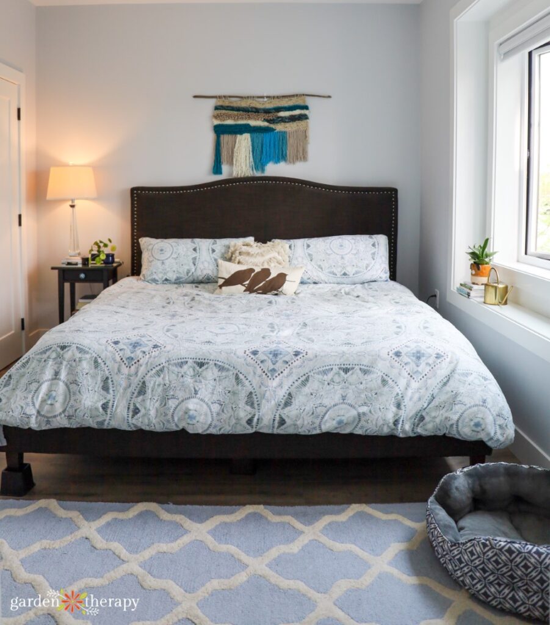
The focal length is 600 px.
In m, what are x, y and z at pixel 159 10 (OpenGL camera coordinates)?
(-0.83, 2.17, -4.30)

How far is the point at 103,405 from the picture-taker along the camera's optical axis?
2262 mm

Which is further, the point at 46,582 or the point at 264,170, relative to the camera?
the point at 264,170

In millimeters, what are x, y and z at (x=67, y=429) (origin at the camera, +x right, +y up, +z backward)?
(-805, -453, -2330)

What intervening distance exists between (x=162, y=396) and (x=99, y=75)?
3.07m

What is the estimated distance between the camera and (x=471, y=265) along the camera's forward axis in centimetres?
337

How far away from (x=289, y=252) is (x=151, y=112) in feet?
4.93

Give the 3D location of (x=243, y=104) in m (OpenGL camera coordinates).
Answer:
(-0.23, 1.51, -4.36)

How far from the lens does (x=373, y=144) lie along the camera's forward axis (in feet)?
14.4

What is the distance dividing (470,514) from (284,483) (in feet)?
2.50

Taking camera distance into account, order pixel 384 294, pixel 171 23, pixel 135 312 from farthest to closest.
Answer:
pixel 171 23, pixel 384 294, pixel 135 312

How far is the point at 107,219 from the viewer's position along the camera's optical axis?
450cm

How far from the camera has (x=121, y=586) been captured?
178cm

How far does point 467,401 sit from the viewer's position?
88.1 inches

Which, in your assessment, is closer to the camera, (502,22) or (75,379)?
(75,379)

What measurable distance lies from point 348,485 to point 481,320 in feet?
4.01

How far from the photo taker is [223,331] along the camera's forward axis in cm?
254

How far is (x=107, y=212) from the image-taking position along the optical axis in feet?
14.7

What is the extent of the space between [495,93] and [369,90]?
122cm

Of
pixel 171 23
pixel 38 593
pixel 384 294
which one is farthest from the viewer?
pixel 171 23

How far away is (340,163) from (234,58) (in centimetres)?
107

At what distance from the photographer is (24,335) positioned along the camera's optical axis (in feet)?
14.3

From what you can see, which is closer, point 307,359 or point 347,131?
point 307,359
